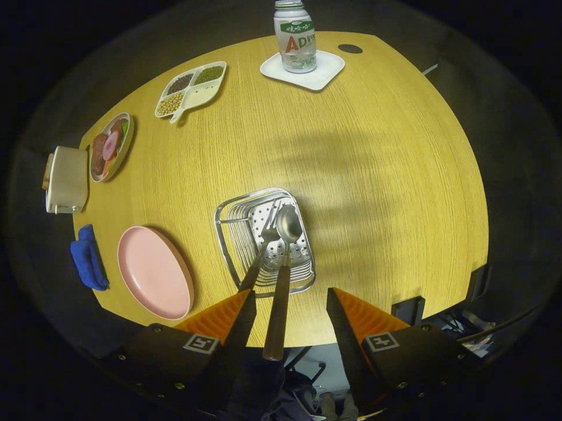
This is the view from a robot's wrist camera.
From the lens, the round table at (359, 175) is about 238mm away.
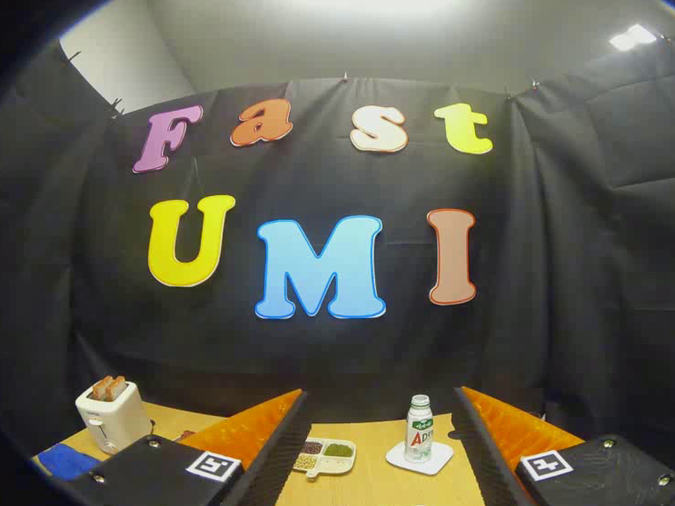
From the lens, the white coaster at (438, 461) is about 444mm away.
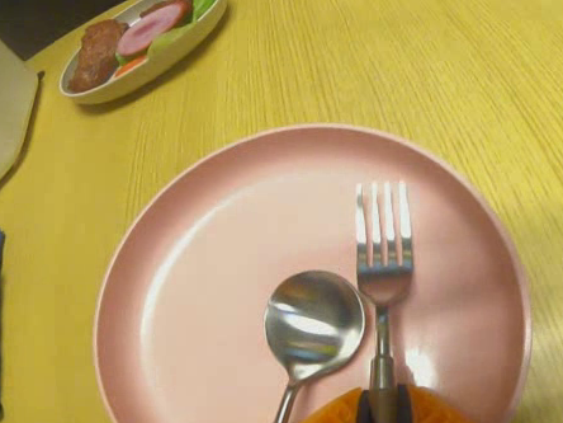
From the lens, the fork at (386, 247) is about 179mm away.
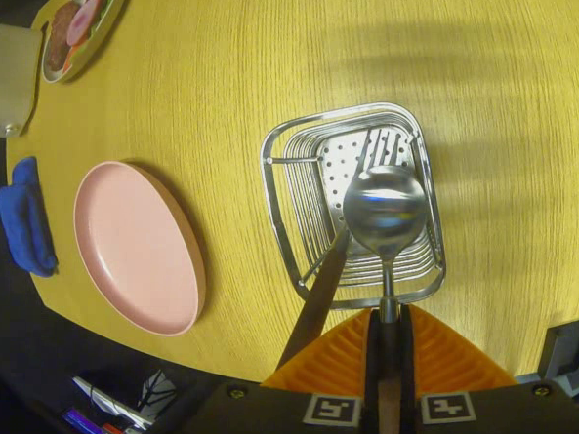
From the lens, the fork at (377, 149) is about 219mm away.
